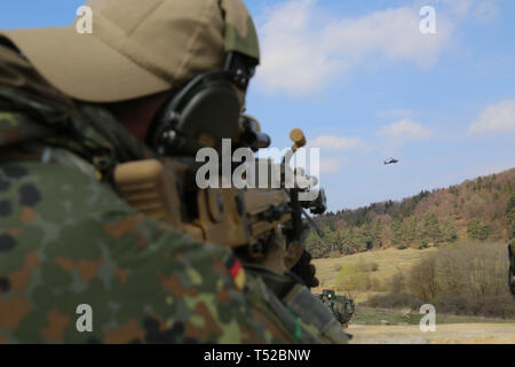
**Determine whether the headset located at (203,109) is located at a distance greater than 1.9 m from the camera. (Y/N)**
N

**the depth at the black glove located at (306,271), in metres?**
Measured from the camera, the black glove located at (306,271) is 1.977 m away.

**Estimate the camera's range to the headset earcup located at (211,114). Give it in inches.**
The distance from the camera to the headset earcup located at (211,114) is 47.7 in.

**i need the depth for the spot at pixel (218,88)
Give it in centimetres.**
Measured from the camera, the spot at pixel (218,88) is 119.2 cm away.

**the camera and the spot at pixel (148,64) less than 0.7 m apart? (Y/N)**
N

